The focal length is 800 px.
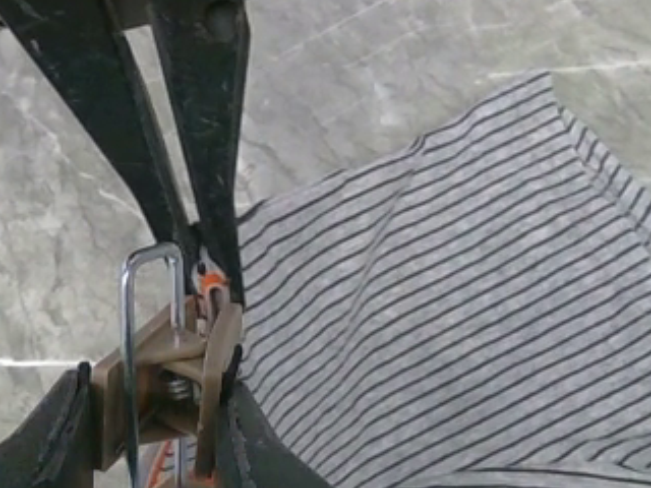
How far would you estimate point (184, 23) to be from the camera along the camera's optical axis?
0.150m

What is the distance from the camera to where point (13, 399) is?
0.340 meters

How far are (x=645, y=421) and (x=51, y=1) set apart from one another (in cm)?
24.6

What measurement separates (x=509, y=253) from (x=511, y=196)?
0.080ft

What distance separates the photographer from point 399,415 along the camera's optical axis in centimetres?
31.0

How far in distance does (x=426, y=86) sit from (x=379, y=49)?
0.096 feet

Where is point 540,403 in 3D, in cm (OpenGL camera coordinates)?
(7.7, -5.9, -30.3)

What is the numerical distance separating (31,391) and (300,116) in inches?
6.82

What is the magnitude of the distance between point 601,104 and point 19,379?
0.895ft

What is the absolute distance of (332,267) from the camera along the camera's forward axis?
33.7cm

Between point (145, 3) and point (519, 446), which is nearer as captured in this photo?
point (145, 3)

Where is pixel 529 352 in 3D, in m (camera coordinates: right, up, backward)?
(0.075, -0.041, -0.311)

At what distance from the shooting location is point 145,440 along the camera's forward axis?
0.473 feet

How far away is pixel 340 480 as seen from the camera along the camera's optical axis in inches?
12.00

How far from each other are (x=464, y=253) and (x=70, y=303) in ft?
0.570

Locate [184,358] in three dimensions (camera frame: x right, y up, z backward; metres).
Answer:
(-0.026, -0.022, -0.147)

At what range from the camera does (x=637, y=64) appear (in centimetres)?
34.7

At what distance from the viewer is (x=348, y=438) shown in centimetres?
31.0

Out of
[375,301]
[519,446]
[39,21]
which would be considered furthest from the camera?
[375,301]

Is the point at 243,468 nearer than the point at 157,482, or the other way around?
the point at 243,468

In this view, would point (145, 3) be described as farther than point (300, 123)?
No

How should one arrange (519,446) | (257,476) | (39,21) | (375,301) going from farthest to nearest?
(375,301) → (519,446) → (39,21) → (257,476)

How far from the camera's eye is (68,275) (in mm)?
358
